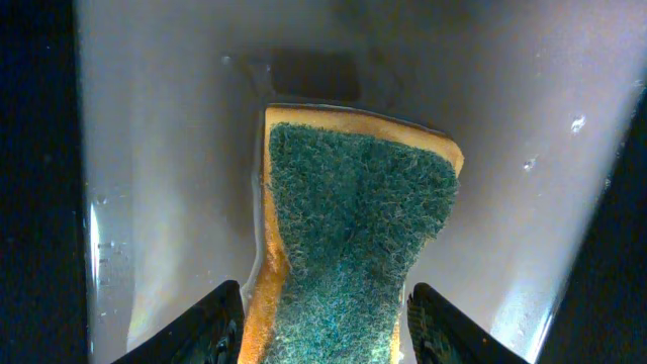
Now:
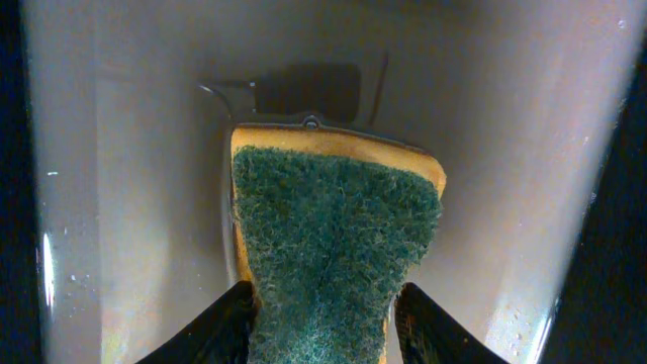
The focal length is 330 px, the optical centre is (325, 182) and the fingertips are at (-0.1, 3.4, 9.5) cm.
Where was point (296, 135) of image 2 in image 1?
[325, 115]
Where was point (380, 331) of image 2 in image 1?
[396, 298]
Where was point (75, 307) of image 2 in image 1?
[113, 272]
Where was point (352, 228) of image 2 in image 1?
[374, 202]
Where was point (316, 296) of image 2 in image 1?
[338, 266]
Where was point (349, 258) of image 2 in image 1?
[370, 230]
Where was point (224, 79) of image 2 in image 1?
[249, 59]
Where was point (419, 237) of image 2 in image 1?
[436, 212]
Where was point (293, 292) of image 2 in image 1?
[318, 260]
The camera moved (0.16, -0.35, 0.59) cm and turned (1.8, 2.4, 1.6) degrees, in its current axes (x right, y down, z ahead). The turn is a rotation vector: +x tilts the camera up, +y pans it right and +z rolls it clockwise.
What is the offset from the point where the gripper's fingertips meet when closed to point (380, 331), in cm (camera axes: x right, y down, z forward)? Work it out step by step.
Same point in image 1: (396, 298)
Lens distortion: small
With the camera's turn undone = (396, 298) rotated by (-1.8, -2.4, -1.6) degrees = (386, 307)
Parallax in y = 307 − 331 = -24 px
Pixels from centre = 307 − 182 = 125 px
Depth = (focal length × move down − pixels from centre × move ahead) / parallax = (330 × (-0.35) − 125 × 0.59) / (-24) = (-115.5 − 73.75) / (-24) = -189.25 / (-24) = 7.9 cm
Right of the camera = (x − centre x) × depth / focal length = (380 − 325) × 7.9 / 330 = 1.3 cm
Down from the camera = (y − centre y) × depth / focal length = (331 − 182) × 7.9 / 330 = 3.6 cm
Offset = (right, down, depth) − fingertips = (1.3, 3.6, 7.9) − (-0.1, 3.4, 9.5) = (1.4, 0.2, -1.6) cm
Would the fingertips close on that exact spot? yes
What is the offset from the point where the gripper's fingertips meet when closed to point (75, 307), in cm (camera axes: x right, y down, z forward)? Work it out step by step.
Same point in image 1: (113, 272)
Lens distortion: small
With the camera's turn undone = (113, 272) rotated by (-1.8, -2.4, -1.6) degrees = (94, 292)
Parallax in x = 94 − 75 = 19 px
Pixels from centre = 94 − 325 = -231 px
Depth = (focal length × move right − pixels from centre × move ahead) / parallax = (330 × 0.16 − (-231) × 0.59) / 19 = (52.8 − (-136.29)) / 19 = 189.09 / 19 = 10.0 cm
Right of the camera ≈ -7.7 cm
Down from the camera ≈ 3.8 cm
Offset = (right, down, depth) − fingertips = (-7.7, 3.8, 10.0) − (-0.1, 3.4, 9.5) = (-7.6, 0.4, 0.5) cm
Would the fingertips close on that exact spot? no
